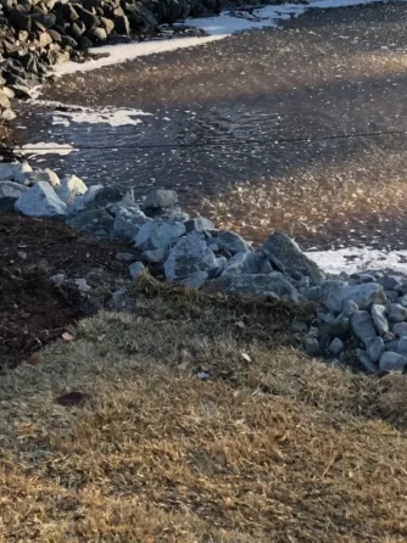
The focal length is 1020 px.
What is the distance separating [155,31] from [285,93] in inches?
151

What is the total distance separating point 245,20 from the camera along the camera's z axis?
13971 millimetres

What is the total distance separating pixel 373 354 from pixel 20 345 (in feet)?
4.80

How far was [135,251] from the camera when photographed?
17.5ft

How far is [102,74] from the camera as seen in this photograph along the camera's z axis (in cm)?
1133

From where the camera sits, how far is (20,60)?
451 inches

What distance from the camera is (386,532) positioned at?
302 centimetres

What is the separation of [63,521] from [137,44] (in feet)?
33.9

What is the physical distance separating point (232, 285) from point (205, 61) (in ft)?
23.8

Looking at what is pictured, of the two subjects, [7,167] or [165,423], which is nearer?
[165,423]

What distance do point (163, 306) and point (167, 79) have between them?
21.7ft

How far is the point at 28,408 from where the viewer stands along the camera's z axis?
378 centimetres

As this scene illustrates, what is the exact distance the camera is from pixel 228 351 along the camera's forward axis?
4243 millimetres

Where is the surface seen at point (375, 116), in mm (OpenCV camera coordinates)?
(1597, -1436, 9277)

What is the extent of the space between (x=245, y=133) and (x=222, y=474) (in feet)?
19.1

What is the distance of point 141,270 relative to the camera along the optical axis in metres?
5.01

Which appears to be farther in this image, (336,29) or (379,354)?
(336,29)

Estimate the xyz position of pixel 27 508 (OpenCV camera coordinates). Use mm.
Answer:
(-522, 701, 3205)

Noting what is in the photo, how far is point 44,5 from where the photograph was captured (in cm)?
1235

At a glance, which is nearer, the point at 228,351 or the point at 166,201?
the point at 228,351

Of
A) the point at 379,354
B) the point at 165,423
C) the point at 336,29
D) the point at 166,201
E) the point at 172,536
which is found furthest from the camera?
the point at 336,29

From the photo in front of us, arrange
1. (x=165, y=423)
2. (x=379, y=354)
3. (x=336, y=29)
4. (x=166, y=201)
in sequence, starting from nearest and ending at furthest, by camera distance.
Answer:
(x=165, y=423), (x=379, y=354), (x=166, y=201), (x=336, y=29)

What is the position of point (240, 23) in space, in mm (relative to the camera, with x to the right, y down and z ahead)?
(502, -3410, 13761)
